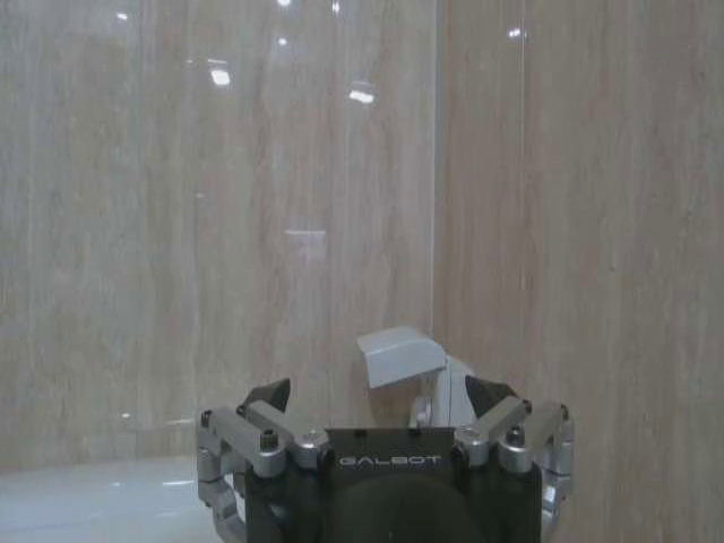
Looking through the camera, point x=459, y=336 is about 48 centimetres away.
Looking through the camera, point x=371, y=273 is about 53 centimetres away.
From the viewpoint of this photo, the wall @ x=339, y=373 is 51 centimetres away.
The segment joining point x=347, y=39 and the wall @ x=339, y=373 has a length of 37 centimetres.
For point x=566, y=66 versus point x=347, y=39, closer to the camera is point x=566, y=66.
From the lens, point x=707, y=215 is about 20 centimetres away.
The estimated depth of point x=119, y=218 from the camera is 46 centimetres.
